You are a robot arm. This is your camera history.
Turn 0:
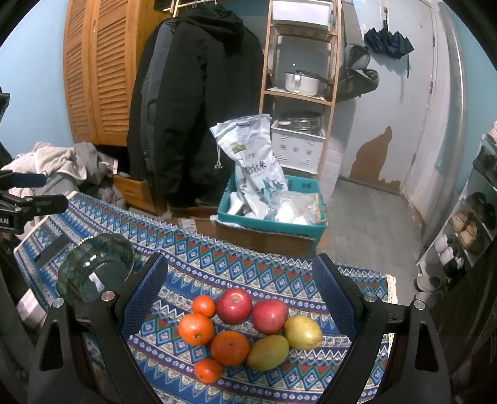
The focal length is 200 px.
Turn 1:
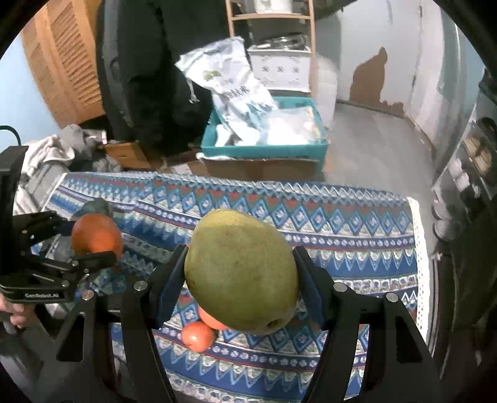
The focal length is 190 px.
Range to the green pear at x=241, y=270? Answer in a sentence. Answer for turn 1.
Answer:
The distance between the lens and the green pear at x=241, y=270 is 77 millimetres.
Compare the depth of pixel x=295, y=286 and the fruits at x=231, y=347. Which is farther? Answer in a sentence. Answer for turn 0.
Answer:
For pixel x=295, y=286 versus the fruits at x=231, y=347, the deeper object is pixel x=295, y=286.
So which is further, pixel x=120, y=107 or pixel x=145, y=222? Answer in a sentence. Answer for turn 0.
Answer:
From the camera's viewpoint, the farther of pixel x=120, y=107 and pixel x=145, y=222 is pixel x=120, y=107.
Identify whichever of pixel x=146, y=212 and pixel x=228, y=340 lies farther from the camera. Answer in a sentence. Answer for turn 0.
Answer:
As for pixel x=146, y=212 and pixel x=228, y=340, the farther away is pixel x=146, y=212.
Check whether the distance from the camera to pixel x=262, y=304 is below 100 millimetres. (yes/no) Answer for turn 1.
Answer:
yes
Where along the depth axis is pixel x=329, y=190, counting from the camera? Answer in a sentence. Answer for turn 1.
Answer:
Pixel x=329, y=190 is at a depth of 334 millimetres.
